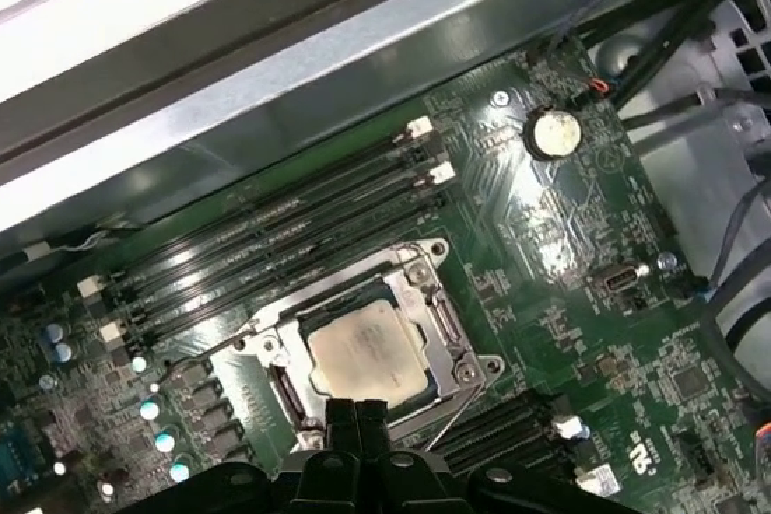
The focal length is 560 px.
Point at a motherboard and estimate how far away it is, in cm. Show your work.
Location: (468, 261)
Opposite edges: (19, 292), (696, 293)
Size in pixels = sqrt((696 - 19)**2 + (293 - 292)**2) = 677 px
Actual size ~ 29.1 cm
Depth = focal length * actual size / size in pixels = 560 * 29.1 / 677 = 24.1 cm
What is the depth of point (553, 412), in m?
0.223
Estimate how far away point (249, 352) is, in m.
0.237
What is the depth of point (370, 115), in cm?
23.3
